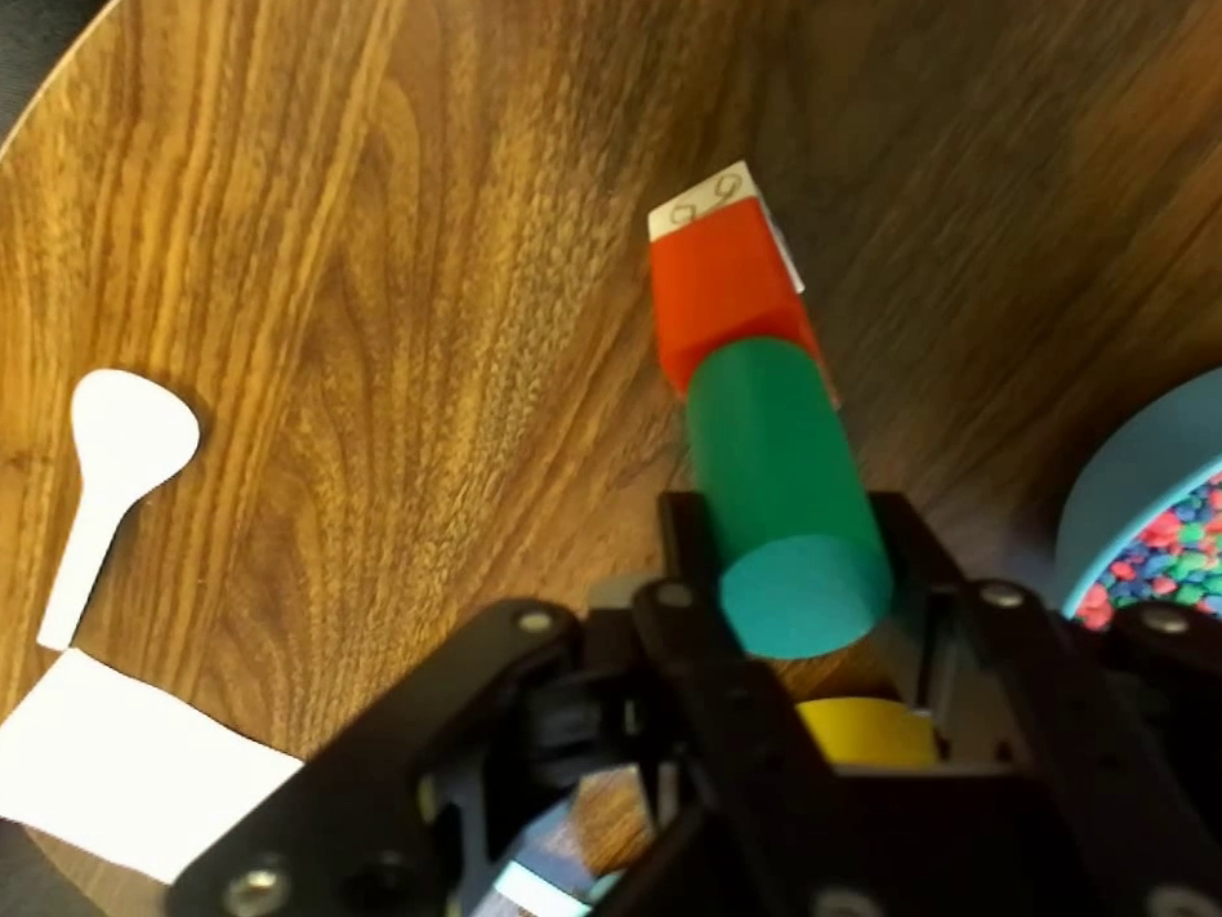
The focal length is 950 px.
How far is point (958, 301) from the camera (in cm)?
28.2
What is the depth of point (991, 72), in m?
0.245
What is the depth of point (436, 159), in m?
0.258
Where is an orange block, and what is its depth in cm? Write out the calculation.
Location: (723, 289)
Edge pixels: (656, 332), (790, 281)
Size in the image = sqrt((790 - 656)^2 + (332 - 281)^2) = 143 px
Physical size: about 3.0 cm
Depth = focal length * physical size / size in the image = 950 * 3.0 / 143 = 19.9 cm
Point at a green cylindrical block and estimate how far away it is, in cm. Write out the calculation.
Location: (775, 470)
Edge pixels: (711, 520), (857, 472)
Size in the image = sqrt((857 - 711)^2 + (520 - 472)^2) = 154 px
Physical size: about 2.5 cm
Depth = focal length * physical size / size in the image = 950 * 2.5 / 154 = 15.4 cm
